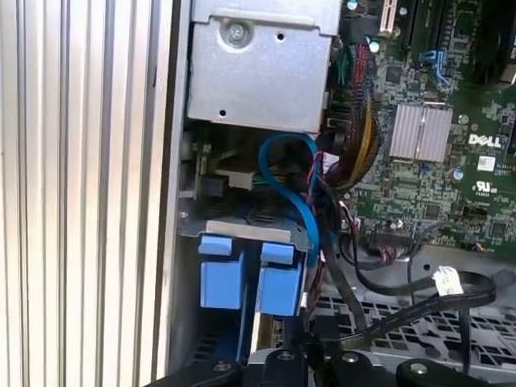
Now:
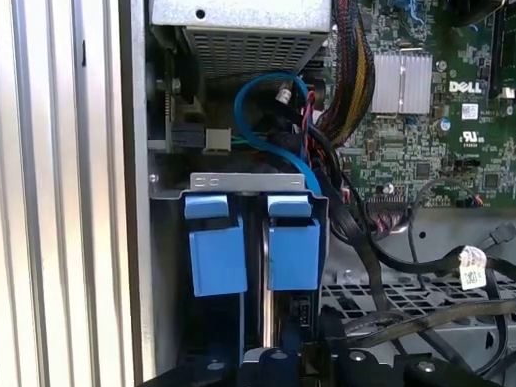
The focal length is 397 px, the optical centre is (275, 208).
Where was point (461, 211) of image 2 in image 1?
[465, 252]
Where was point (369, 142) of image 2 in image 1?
[385, 181]
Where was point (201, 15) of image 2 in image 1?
[223, 113]
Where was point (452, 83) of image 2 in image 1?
[472, 136]
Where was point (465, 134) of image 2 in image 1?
[478, 184]
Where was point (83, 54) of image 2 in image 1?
[154, 77]
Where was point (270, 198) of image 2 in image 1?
[264, 245]
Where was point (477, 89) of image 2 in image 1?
[497, 144]
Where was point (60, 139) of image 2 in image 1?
[128, 146]
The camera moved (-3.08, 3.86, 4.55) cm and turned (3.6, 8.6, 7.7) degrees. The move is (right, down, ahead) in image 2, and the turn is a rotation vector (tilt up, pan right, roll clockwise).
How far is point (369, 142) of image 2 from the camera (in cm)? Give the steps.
In image 1: (385, 181)
Lens distortion: small
Without the rotation = (385, 181) rotated by (-3.6, -8.6, -7.7) degrees = (320, 196)
Shift in y = 196 - 142 = 54 px
Pixels from centre = 196 - 208 = -12 px
Depth = (focal length · move down - pixels from centre · move ahead) / shift = (397 · 3.86 - (-12) · 4.55) / 54 = (1532.42 - (-54.6)) / 54 = 1587.02 / 54 = 29.4 cm
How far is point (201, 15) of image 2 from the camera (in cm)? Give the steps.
In image 1: (223, 113)
Lens distortion: small
Without the rotation = (223, 113) rotated by (-3.6, -8.6, -7.7) degrees = (151, 148)
Shift in y = 148 - 15 = 133 px
Pixels from centre = 148 - 208 = -60 px
Depth = (focal length · move down - pixels from centre · move ahead) / shift = (397 · 3.86 - (-60) · 4.55) / 133 = (1532.42 - (-273)) / 133 = 1805.42 / 133 = 13.6 cm
